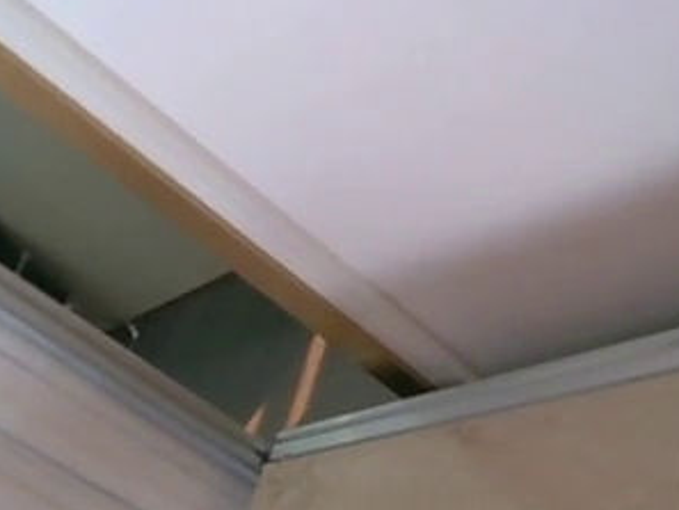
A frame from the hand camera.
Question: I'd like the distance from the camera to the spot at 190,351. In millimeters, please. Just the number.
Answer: 3673

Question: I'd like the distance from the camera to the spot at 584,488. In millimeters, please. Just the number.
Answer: 698

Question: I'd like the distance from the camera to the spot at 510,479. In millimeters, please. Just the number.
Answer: 760

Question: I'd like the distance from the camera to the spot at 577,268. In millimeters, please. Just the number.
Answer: 801

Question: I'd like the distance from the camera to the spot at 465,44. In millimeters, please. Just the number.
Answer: 650

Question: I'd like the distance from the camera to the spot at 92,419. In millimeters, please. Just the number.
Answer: 1003

